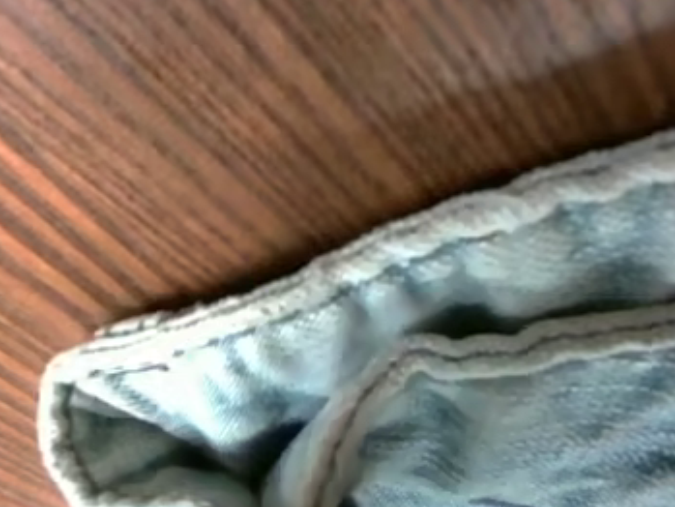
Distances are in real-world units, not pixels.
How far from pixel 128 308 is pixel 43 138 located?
1.02 inches

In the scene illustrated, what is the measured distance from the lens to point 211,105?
0.169 ft

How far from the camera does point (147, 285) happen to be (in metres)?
0.071

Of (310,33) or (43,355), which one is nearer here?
(310,33)

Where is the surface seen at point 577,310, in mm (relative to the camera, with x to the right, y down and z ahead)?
(24, 6, 64)

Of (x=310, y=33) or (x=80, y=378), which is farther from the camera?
(x=80, y=378)

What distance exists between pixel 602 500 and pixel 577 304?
4.2 centimetres

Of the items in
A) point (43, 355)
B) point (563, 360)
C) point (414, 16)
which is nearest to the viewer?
point (414, 16)

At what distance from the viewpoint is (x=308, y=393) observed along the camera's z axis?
7.6 cm

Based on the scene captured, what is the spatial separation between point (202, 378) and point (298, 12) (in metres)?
0.046

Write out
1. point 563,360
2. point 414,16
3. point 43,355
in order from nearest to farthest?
point 414,16 < point 563,360 < point 43,355

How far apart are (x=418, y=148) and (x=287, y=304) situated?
22 mm

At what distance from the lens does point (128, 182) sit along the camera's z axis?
59mm

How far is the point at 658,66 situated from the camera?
4.6cm

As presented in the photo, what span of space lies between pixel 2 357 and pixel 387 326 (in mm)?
59

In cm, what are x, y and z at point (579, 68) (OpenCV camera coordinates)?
(1.7, -1.3, 4.6)

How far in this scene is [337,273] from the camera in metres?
0.062

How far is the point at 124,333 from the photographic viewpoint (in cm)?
7.5

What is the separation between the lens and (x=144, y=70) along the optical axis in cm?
4.9

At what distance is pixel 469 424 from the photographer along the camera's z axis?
0.078 meters

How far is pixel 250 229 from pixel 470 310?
0.024 meters

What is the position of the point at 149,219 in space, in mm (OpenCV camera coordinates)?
(-19, -3, 63)

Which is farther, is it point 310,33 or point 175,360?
point 175,360
